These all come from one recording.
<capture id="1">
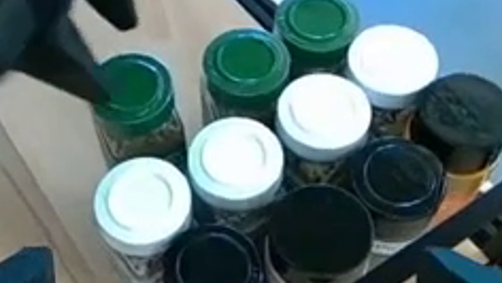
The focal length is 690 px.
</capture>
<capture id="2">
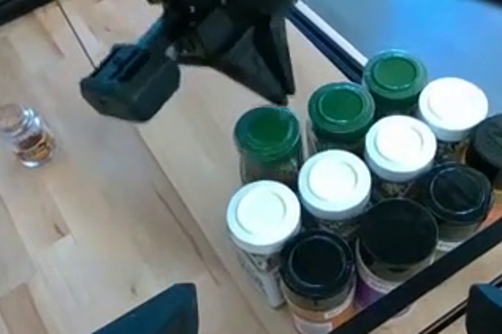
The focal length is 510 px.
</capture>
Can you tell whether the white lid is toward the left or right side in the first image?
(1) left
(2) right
1
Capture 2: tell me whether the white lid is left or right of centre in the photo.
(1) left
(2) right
2
